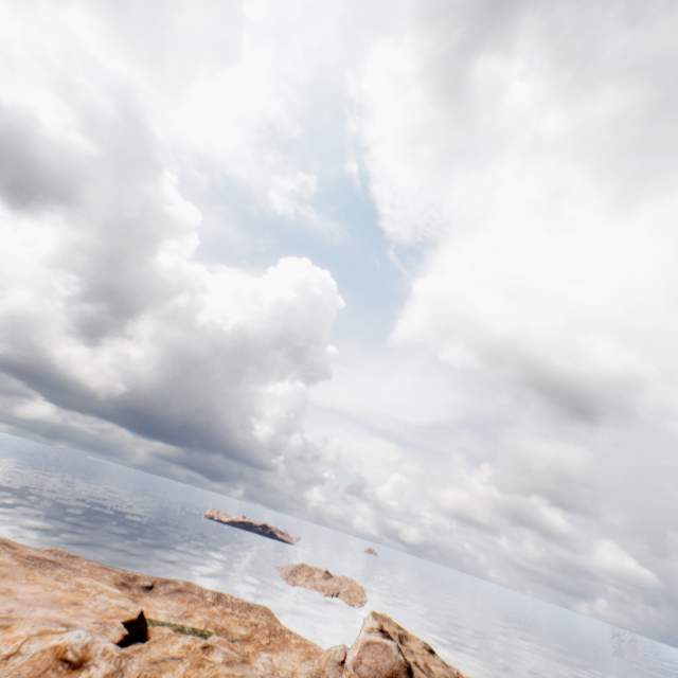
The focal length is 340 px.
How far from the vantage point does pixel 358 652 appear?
36.1m

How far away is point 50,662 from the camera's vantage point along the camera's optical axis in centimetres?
1764

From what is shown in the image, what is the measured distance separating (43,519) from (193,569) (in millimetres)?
37124

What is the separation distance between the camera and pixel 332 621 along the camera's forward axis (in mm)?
74125

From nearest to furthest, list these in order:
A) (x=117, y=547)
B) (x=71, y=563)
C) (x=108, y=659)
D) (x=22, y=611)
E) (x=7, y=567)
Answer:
(x=108, y=659) → (x=22, y=611) → (x=7, y=567) → (x=71, y=563) → (x=117, y=547)

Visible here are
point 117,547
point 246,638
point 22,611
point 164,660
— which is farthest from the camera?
point 117,547

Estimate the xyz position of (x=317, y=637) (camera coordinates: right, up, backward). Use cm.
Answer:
(-403, -5537, -6294)

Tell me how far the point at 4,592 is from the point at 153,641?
1091cm

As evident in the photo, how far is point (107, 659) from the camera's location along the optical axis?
18.9m

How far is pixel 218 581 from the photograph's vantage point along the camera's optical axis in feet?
250

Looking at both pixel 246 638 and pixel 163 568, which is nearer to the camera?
pixel 246 638

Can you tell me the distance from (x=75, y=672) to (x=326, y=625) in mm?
68355

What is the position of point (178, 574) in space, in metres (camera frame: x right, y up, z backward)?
(-34.12, -50.11, -72.06)

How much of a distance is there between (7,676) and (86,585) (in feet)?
50.3

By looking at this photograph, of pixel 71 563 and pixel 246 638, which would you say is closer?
pixel 71 563

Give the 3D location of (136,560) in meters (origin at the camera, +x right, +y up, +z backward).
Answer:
(-43.16, -47.22, -72.12)

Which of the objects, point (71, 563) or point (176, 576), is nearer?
point (71, 563)

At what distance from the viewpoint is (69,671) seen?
17.7 meters

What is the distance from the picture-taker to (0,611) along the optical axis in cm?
2120

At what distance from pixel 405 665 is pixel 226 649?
2089 centimetres

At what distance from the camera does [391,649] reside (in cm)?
3594

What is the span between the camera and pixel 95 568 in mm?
35281

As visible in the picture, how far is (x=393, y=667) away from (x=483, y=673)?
195ft
